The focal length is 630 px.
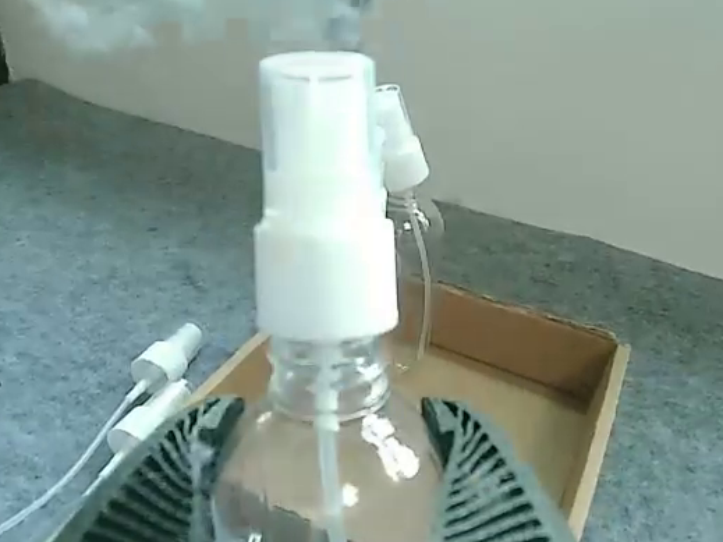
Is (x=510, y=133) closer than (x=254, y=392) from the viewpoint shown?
No

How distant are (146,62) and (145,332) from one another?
330 mm

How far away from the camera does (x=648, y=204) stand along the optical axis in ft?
1.382

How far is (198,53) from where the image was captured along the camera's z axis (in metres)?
0.544

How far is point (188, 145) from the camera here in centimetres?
55.8

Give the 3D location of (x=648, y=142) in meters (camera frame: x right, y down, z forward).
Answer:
(0.181, -0.081, 0.404)

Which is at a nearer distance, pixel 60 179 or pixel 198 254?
pixel 198 254

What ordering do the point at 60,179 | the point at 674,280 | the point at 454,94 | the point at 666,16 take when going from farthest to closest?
1. the point at 60,179
2. the point at 454,94
3. the point at 674,280
4. the point at 666,16

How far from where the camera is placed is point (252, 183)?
1.651 ft

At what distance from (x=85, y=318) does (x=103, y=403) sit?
2.81 inches

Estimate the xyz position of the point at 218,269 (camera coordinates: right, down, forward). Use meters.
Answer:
(-0.092, -0.001, 0.401)

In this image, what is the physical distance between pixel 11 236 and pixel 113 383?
176 mm

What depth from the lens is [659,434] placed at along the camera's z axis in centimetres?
30.2

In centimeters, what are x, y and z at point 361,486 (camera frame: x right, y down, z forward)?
(0.0, 3.4, 9.7)

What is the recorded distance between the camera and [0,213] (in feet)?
1.459

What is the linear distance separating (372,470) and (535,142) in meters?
0.381

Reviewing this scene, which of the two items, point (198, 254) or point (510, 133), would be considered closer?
point (198, 254)

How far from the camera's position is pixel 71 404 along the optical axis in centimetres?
29.9

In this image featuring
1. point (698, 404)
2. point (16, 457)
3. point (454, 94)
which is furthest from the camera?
point (454, 94)

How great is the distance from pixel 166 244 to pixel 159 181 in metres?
0.097

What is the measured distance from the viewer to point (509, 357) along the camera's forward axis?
32.5 cm

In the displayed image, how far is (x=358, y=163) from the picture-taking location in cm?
9.4

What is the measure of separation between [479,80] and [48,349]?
32.0 cm
